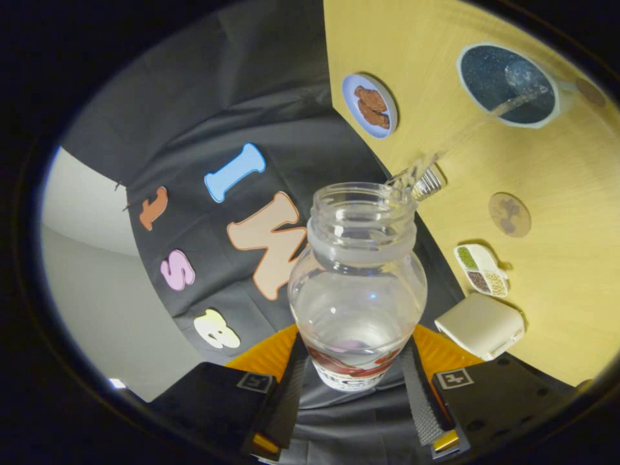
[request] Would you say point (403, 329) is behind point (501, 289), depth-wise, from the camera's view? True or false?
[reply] False
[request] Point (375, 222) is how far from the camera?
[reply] 69mm
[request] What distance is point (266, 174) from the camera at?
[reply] 854mm
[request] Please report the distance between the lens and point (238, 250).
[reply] 865mm
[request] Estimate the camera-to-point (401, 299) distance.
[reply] 77mm
